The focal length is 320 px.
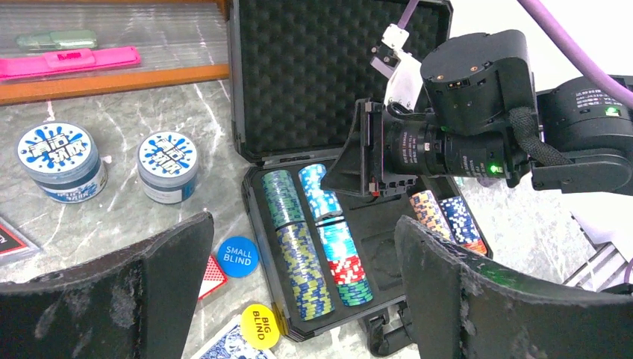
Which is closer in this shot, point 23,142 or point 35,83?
point 23,142

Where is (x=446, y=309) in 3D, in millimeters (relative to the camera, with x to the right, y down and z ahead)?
(36, 35, 89)

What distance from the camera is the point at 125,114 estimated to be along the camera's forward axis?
43.2 centimetres

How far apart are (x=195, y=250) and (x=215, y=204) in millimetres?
304

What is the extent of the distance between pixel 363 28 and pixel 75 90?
15.19 inches

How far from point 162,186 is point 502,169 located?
1.091 ft

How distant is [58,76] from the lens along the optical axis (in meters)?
0.402

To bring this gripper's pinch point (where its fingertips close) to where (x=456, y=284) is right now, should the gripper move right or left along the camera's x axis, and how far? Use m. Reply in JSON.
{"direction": "right", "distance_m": 0.042}

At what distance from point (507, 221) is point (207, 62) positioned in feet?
1.980

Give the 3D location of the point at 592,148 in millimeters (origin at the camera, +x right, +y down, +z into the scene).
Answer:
(186, -22, 214)

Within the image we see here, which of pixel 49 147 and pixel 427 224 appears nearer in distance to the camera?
pixel 49 147

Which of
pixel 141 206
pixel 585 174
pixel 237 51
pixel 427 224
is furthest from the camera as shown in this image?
pixel 427 224

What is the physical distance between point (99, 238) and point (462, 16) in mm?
908

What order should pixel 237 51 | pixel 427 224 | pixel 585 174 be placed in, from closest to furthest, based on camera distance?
pixel 585 174 < pixel 237 51 < pixel 427 224

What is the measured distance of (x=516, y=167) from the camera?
0.257 meters

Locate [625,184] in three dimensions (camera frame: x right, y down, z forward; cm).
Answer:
(21.4, 0.2, 22.0)

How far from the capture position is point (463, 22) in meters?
0.818

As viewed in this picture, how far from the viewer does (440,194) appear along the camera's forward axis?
1.721 ft

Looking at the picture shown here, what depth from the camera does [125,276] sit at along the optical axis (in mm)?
81

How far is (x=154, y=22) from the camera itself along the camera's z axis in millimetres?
515

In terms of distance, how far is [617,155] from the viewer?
0.206m

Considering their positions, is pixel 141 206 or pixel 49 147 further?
pixel 141 206

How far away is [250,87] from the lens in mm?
393

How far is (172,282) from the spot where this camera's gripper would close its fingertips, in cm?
6.2

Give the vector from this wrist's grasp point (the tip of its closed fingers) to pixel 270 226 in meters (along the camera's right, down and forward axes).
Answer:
(-0.047, 0.035, 0.231)

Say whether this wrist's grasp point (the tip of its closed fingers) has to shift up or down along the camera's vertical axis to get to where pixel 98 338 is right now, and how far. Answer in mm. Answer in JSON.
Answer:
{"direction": "down", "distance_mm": 18}

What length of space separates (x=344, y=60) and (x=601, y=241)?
69.1 centimetres
